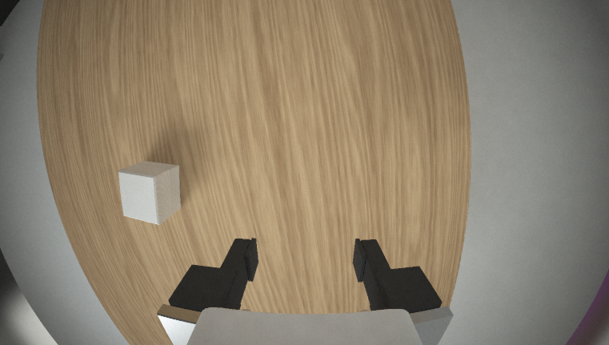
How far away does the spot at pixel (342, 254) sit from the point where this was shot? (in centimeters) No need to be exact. Roughly 21 centimeters
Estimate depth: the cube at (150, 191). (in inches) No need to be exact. Roughly 6 inches
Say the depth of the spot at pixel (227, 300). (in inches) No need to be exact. Roughly 3 inches
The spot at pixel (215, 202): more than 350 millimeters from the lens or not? Nope
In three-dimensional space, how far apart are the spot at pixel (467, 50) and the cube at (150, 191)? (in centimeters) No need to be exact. Roughly 119 centimeters
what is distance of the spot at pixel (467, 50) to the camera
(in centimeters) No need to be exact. Roughly 80 centimeters
